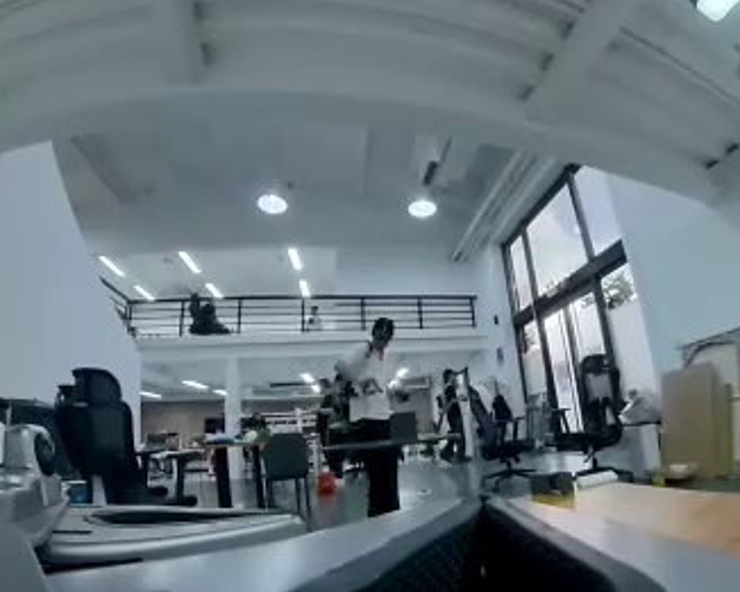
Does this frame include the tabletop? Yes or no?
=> yes
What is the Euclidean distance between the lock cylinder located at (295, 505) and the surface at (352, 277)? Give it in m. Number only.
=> can't see any lock cylinder
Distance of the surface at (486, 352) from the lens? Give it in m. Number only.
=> 6.3
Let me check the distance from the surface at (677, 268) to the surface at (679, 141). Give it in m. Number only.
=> 1.3
